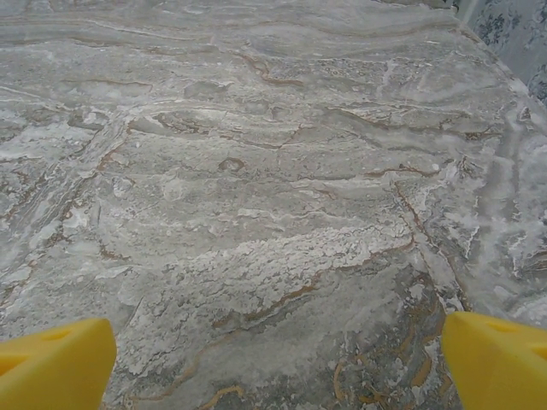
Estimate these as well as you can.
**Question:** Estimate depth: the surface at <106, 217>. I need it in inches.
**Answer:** 6.9 in.

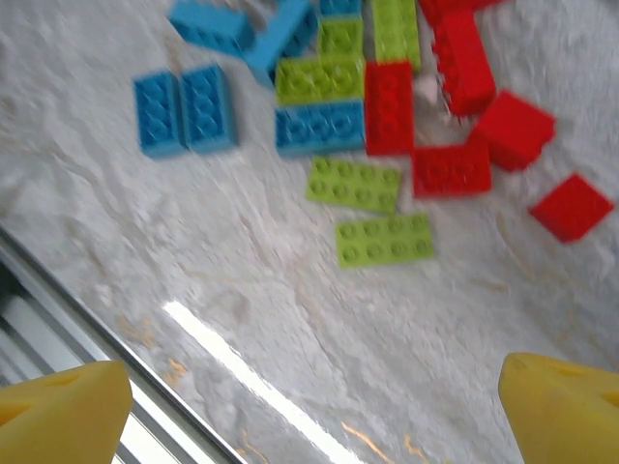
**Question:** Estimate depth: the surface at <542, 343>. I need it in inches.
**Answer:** 9.3 in.

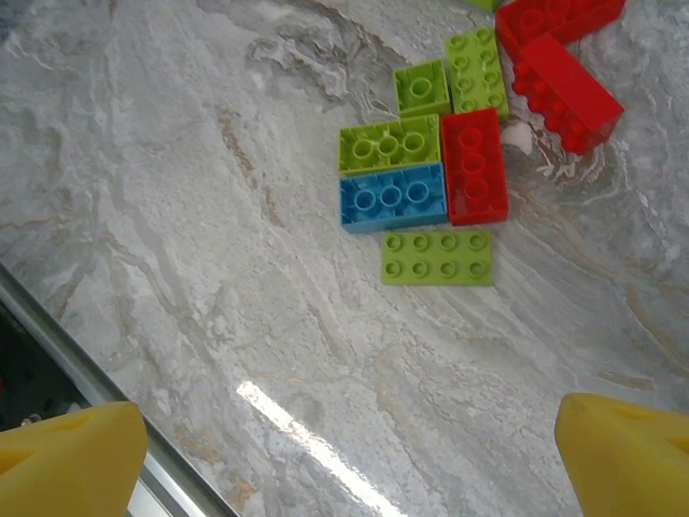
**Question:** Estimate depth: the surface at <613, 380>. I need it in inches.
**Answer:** 8.4 in.

